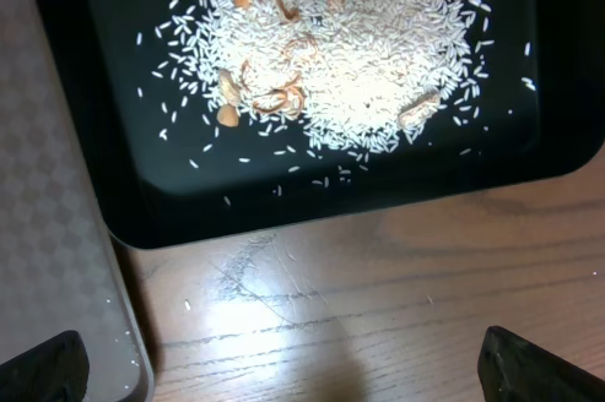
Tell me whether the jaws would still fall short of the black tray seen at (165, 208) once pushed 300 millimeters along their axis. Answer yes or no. No
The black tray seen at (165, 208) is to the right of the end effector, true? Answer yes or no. No
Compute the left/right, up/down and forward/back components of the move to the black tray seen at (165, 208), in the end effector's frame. 73 millimeters left, 32 millimeters down, 168 millimeters forward
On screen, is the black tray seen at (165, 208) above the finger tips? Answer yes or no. Yes
